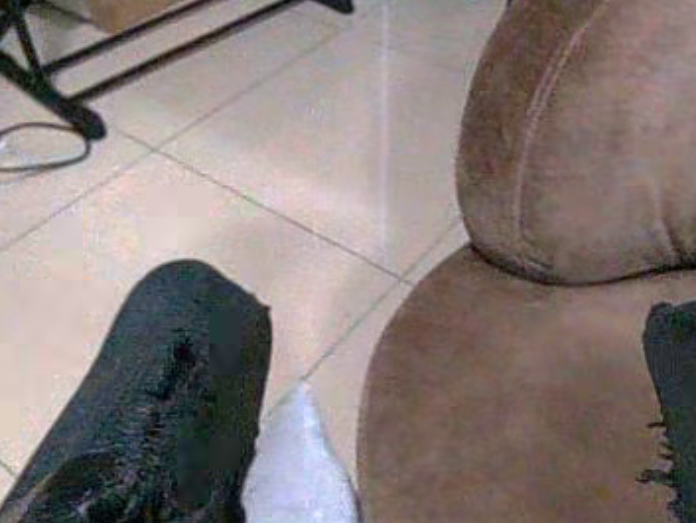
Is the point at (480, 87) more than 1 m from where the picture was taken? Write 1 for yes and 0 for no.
0
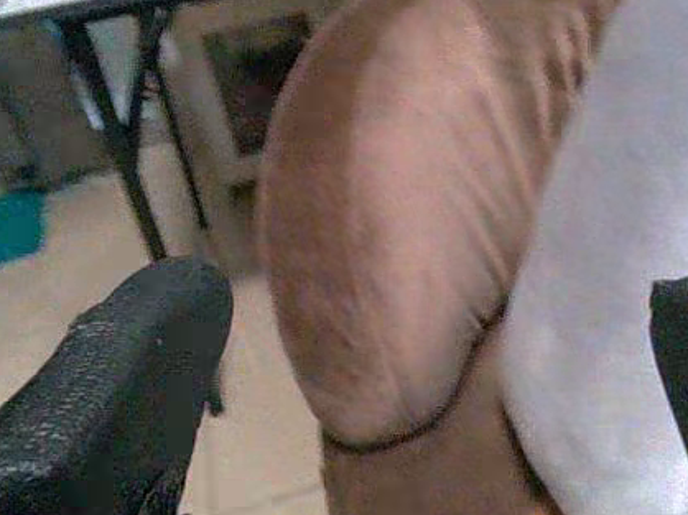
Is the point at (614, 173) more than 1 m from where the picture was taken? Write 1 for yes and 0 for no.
0
